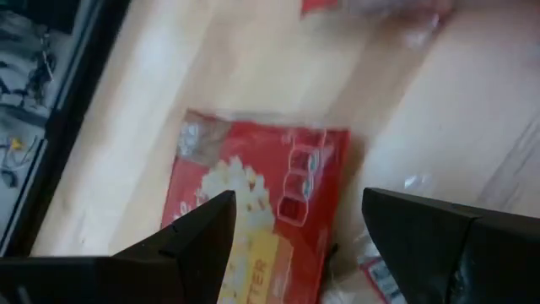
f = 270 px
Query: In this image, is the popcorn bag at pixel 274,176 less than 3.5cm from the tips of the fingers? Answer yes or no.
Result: yes
